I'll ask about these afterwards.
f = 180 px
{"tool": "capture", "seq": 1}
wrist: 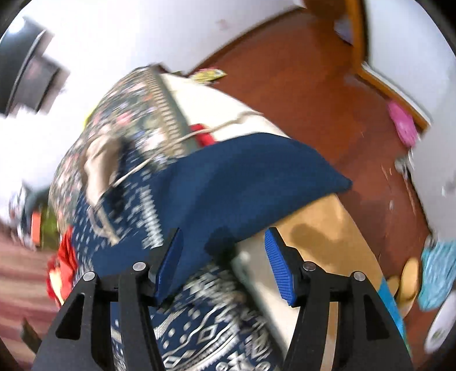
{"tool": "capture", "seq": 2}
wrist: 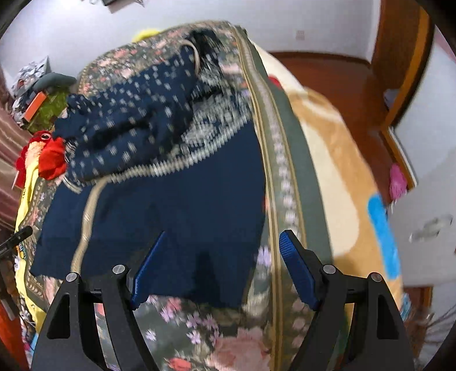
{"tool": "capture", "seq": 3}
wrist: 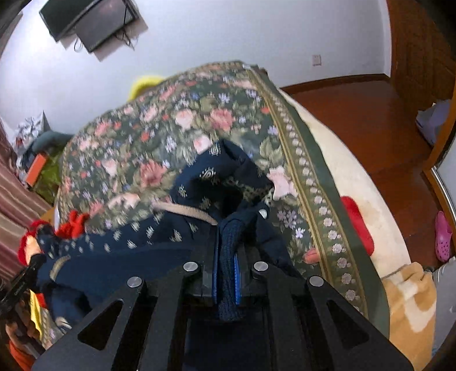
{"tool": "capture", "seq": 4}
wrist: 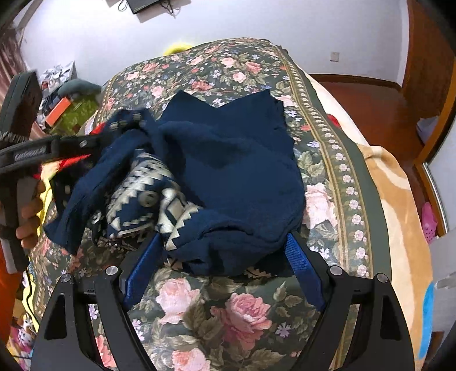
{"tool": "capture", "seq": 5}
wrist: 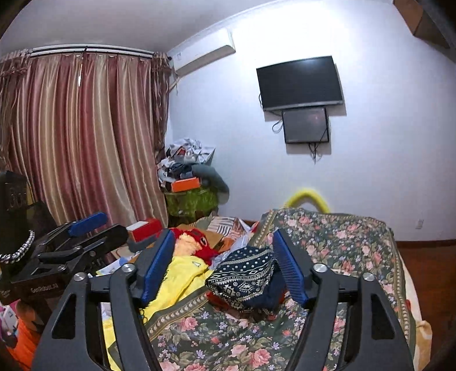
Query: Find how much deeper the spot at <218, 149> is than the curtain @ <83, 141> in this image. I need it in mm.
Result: 690
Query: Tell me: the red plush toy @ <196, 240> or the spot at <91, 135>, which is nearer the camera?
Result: red plush toy @ <196, 240>
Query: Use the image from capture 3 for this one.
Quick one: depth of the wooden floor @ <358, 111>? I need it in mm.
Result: 892
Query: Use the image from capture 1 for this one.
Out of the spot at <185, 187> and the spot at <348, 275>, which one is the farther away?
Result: spot at <185, 187>
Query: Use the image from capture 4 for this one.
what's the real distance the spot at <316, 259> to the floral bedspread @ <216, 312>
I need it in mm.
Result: 111
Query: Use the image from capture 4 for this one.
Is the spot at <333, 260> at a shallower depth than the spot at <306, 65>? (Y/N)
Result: Y
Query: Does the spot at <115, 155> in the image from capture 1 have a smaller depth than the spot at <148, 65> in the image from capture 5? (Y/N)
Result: Y
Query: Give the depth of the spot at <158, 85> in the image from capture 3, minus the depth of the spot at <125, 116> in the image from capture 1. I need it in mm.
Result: 110
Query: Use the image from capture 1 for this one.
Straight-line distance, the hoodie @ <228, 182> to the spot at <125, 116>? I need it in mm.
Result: 401
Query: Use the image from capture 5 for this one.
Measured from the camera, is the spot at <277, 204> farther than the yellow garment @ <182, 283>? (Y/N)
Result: Y
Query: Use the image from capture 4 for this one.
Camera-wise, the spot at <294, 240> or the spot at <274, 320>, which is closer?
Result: spot at <294, 240>
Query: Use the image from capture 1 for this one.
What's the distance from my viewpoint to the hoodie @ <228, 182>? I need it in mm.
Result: 169
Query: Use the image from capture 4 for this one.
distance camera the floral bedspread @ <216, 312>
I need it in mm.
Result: 134
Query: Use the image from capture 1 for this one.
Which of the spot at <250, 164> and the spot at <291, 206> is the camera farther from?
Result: spot at <250, 164>
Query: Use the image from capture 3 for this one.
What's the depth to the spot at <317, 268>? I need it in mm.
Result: 157
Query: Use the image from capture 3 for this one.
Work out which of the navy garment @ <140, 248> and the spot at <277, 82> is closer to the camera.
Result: navy garment @ <140, 248>
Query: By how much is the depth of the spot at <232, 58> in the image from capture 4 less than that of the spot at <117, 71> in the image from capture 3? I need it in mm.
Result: 458
